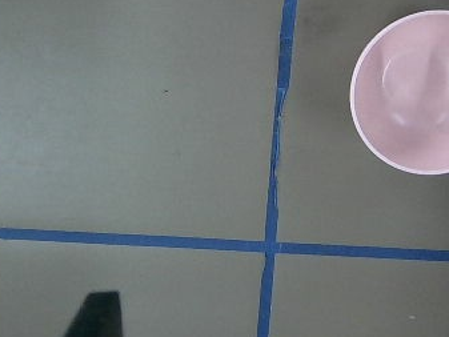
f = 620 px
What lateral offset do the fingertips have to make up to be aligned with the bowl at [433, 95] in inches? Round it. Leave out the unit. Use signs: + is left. -5
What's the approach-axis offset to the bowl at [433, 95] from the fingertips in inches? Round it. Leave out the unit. 13
